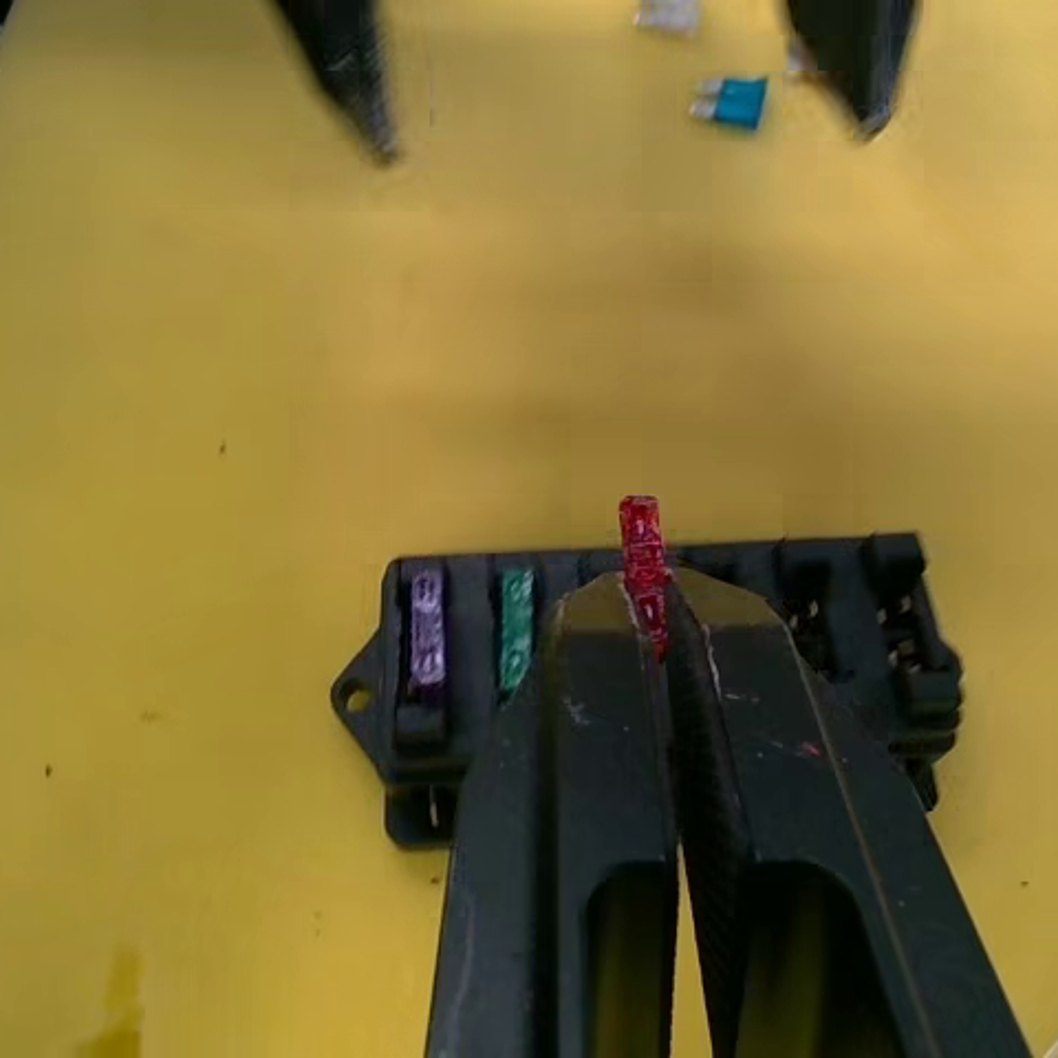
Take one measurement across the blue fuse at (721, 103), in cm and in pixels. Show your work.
True size ≈ 1.8 cm
Edge pixels: (695, 103), (763, 103)
Apparent size = 763 - 695 = 68 px
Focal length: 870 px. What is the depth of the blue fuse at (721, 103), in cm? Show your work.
Distance from the camera = focal length · true size / apparent size = 870 · 1.8 / 68 = 23.0 cm
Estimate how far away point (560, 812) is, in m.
0.060
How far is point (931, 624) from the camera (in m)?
0.140
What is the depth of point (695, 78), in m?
0.237
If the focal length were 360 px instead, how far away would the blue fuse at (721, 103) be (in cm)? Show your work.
Distance from the camera = focal length · true size / apparent size = 360 · 1.8 / 68 = 9.5 cm
